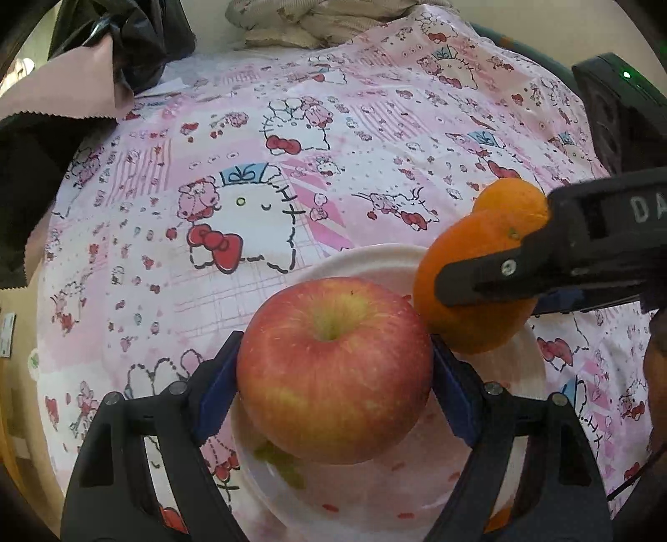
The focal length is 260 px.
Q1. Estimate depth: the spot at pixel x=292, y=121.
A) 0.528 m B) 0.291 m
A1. B

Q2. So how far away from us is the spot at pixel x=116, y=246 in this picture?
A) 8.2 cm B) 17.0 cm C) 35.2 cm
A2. B

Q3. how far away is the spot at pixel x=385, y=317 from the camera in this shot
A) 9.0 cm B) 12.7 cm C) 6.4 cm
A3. A

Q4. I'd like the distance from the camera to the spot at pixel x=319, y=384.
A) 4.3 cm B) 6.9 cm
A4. B

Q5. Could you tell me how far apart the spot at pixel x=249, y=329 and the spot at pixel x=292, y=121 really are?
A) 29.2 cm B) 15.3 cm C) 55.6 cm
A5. A

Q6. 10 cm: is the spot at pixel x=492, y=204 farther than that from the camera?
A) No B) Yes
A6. B

